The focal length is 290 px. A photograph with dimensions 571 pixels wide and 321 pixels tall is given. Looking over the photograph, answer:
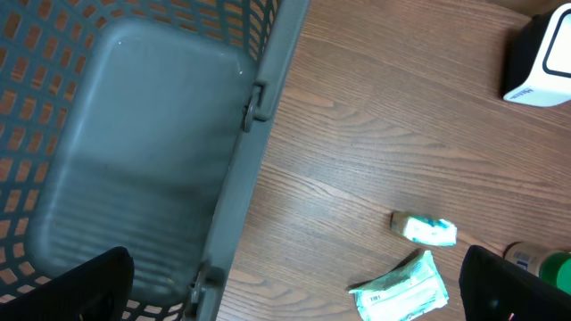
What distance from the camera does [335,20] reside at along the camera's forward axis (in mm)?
458

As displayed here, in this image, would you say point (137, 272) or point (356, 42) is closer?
point (137, 272)

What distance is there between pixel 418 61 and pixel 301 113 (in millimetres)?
211

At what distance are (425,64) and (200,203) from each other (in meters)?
0.41

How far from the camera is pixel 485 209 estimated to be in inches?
17.85

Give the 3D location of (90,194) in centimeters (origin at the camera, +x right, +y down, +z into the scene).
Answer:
(-26.4, 4.4, 38.6)

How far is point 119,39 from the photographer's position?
40.1 cm

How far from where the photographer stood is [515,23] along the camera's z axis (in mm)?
479

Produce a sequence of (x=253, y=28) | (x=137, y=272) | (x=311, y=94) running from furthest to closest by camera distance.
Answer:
1. (x=311, y=94)
2. (x=137, y=272)
3. (x=253, y=28)

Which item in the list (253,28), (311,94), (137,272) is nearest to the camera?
(253,28)

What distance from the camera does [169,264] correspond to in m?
0.39

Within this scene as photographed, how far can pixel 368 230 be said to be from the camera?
0.44 m

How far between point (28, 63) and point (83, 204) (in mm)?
180

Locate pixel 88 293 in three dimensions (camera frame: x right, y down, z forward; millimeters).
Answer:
(-49, 33, 71)

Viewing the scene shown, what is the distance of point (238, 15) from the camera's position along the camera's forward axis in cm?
32.6

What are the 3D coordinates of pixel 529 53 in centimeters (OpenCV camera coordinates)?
(35.2, -15.7, 41.6)

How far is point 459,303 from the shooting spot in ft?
1.44

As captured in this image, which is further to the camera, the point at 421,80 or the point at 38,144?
the point at 421,80

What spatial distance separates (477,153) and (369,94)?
0.651ft

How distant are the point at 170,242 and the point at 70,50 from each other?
0.894 feet

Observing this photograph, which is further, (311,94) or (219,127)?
(311,94)

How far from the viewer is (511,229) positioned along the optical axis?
45.4cm

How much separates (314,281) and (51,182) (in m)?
0.38
